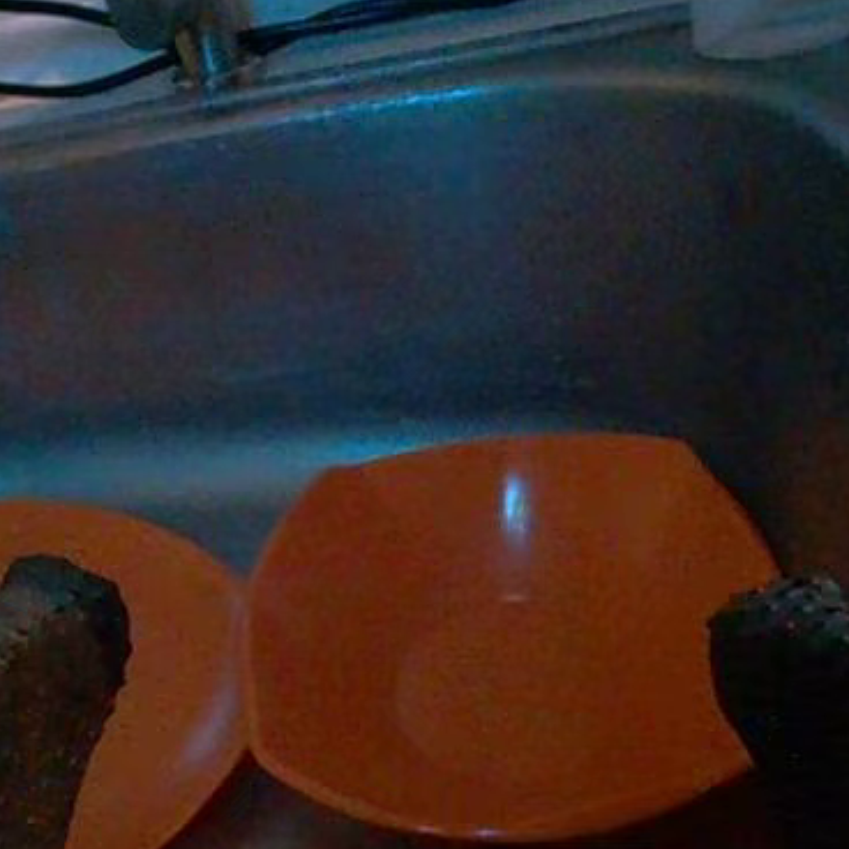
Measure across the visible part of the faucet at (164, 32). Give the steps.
Actual span ≈ 5.1 cm
Edge pixels: (118, 32), (236, 32)
Span in the image = 236 - 118 = 118 px
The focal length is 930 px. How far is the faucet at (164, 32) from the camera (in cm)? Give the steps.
Distance = focal length × actual span / span in the image = 930 × 5.1 / 118 = 40.2 cm
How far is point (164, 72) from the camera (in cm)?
43.4
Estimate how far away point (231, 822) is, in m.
0.329
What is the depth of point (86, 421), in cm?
45.7
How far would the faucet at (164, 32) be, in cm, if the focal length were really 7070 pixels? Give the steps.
Distance = focal length × actual span / span in the image = 7070 × 5.1 / 118 = 305.6 cm
